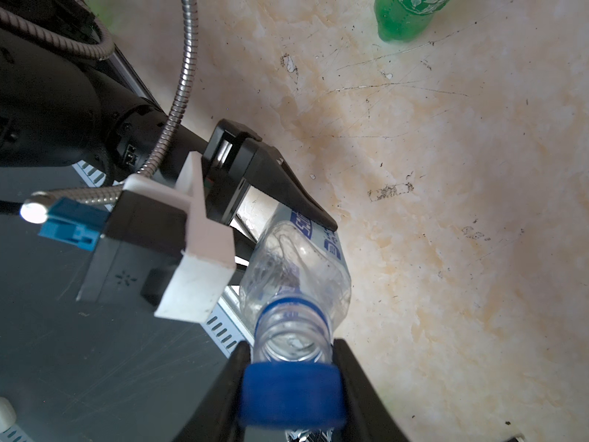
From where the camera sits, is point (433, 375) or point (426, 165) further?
point (433, 375)

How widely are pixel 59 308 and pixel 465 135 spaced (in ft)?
1.933

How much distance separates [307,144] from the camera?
0.310 meters

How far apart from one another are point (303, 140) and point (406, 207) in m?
0.156

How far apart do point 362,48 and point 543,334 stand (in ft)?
1.459

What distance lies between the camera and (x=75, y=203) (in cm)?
8.9

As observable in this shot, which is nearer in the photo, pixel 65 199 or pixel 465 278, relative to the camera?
pixel 65 199

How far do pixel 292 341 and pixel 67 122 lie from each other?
15.4 centimetres

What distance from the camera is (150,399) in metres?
0.376

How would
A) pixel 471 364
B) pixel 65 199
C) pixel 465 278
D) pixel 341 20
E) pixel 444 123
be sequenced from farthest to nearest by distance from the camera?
pixel 471 364
pixel 465 278
pixel 444 123
pixel 341 20
pixel 65 199

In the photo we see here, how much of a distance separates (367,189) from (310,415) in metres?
0.284

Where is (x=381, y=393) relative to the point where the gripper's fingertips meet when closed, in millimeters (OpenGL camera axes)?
(130, -190, -279)

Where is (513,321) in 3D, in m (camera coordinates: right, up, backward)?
(0.310, -0.132, -0.354)

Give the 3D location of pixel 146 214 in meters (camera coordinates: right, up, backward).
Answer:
(-0.054, 0.002, -0.091)

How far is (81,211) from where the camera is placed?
88mm

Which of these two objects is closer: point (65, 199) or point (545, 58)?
point (65, 199)

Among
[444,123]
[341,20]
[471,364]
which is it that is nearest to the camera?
[341,20]

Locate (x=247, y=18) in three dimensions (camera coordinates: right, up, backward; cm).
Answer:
(-5.5, 22.0, -28.5)

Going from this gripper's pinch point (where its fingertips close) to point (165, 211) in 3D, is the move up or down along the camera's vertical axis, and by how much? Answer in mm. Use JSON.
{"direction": "up", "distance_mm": 53}

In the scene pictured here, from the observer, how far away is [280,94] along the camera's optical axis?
0.299 metres

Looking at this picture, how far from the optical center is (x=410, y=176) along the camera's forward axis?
317 millimetres

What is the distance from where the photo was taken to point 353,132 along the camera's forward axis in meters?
0.307

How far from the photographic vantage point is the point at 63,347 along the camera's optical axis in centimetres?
36.0

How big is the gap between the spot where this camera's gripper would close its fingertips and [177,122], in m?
0.141

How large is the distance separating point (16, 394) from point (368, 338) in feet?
1.755

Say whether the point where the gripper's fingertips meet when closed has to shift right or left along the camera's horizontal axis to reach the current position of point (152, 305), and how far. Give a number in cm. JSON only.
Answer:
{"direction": "left", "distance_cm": 5.2}

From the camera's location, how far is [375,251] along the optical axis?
33.5cm
